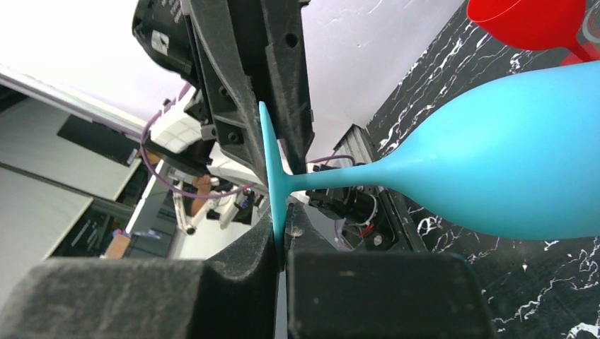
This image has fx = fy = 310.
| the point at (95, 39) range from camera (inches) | 26.2 |
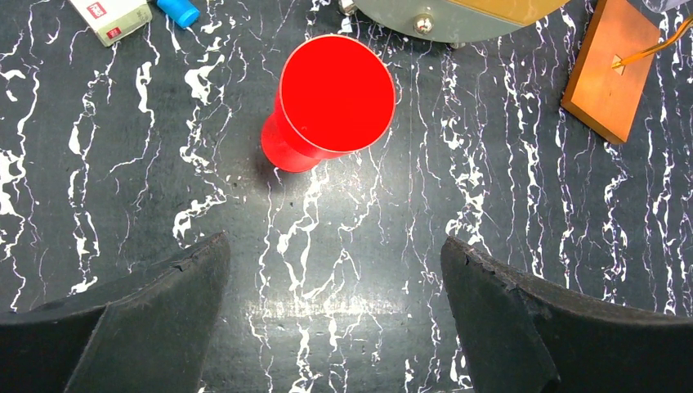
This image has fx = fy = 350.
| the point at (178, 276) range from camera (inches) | 4.0 |
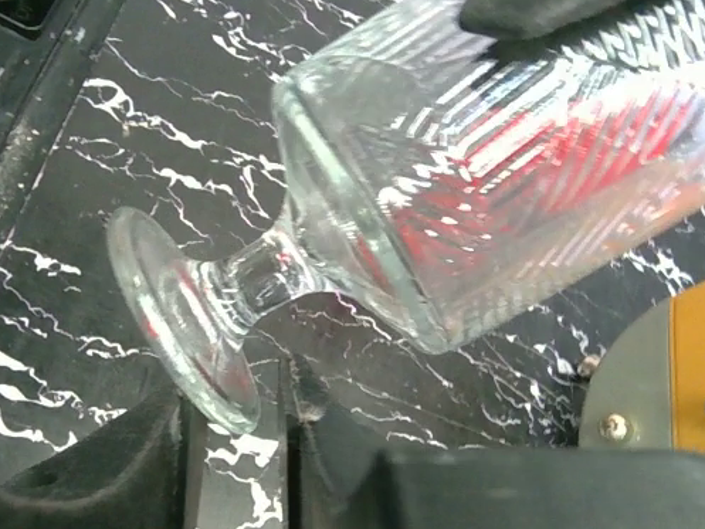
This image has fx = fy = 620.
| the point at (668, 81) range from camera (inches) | 4.2 |
